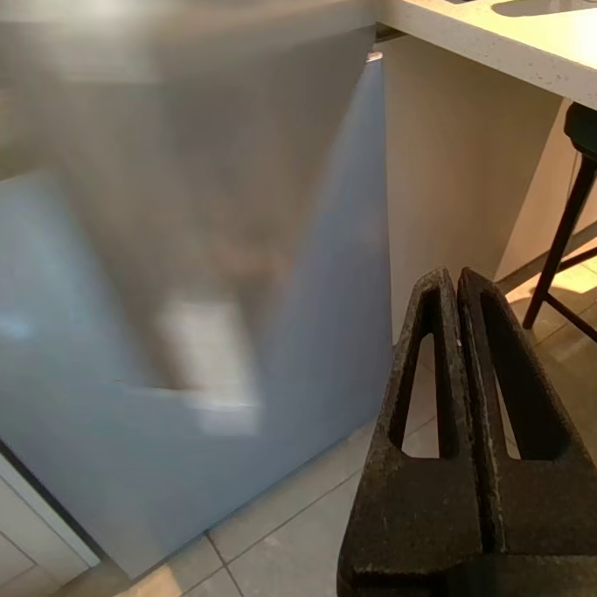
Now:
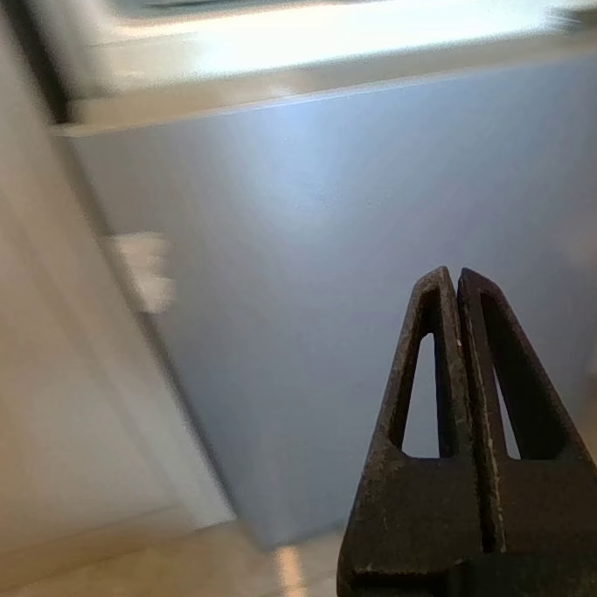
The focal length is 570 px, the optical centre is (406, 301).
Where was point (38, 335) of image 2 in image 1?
out of view
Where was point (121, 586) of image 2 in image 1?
out of view
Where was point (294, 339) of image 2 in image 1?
[101, 372]
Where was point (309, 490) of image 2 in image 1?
[163, 508]
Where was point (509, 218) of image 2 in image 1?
[265, 226]
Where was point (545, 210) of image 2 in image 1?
[294, 213]
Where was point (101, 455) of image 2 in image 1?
out of view
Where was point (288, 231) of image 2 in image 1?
[65, 278]
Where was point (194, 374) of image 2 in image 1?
[11, 428]
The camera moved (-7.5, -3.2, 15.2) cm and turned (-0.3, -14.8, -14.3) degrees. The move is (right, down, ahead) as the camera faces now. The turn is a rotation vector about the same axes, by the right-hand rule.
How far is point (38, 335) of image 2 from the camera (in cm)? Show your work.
In image 1: out of view, so can't triangulate
Depth ≈ 63.9 cm
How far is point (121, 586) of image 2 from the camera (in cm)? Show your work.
In image 1: out of view, so can't triangulate
Depth ≈ 94.4 cm
